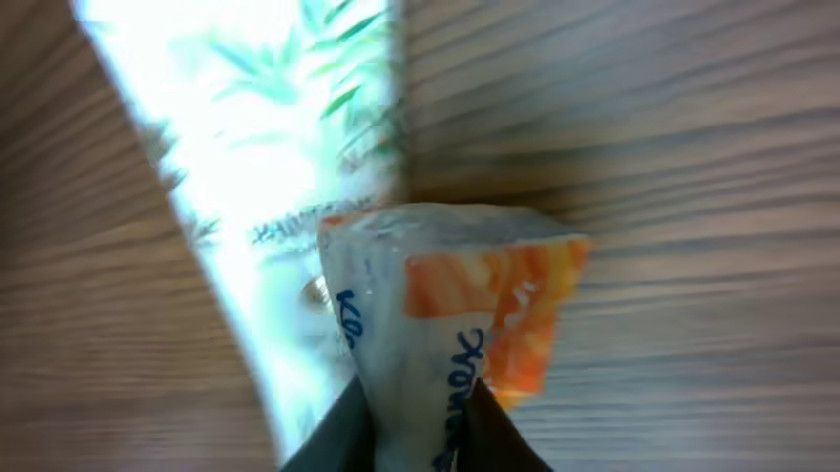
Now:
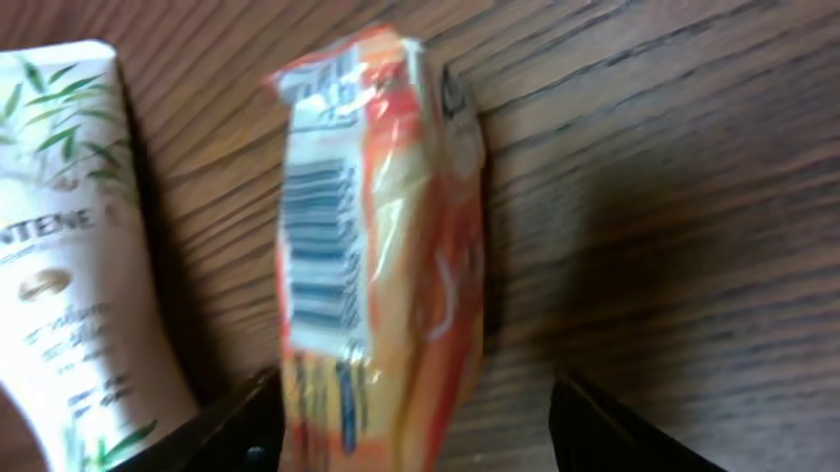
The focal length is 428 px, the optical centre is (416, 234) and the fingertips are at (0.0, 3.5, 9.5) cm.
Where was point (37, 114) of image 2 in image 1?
[316, 66]
